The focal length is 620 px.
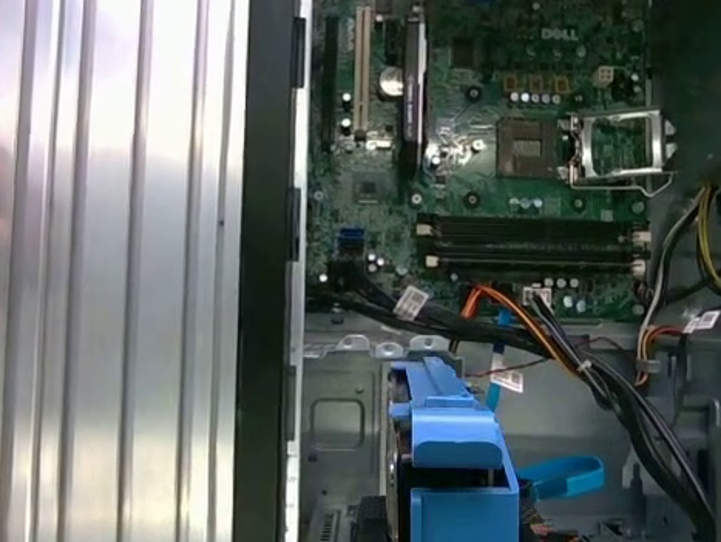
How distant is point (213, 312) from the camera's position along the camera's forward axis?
434 mm

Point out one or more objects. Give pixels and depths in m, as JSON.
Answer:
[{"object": "disk", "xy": [453, 501], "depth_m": 0.113}]

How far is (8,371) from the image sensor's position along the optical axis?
432 mm

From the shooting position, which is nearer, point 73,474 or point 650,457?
point 650,457

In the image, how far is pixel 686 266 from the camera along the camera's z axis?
0.425 metres

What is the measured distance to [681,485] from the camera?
0.302 meters

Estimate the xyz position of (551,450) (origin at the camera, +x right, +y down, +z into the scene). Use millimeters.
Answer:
(136, 128, 424)

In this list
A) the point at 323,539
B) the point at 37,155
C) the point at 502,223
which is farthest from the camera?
the point at 37,155

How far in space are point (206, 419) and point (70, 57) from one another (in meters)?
0.273

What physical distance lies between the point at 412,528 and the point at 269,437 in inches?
5.97

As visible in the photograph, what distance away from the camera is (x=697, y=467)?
41.1 centimetres

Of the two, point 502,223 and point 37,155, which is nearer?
point 502,223

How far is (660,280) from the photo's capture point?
410 millimetres

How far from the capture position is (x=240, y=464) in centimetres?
25.3

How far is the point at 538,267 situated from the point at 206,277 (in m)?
0.229

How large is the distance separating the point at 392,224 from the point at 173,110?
0.582 ft

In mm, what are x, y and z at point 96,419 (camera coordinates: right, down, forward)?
(-181, 102, 430)

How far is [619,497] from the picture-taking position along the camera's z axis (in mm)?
420
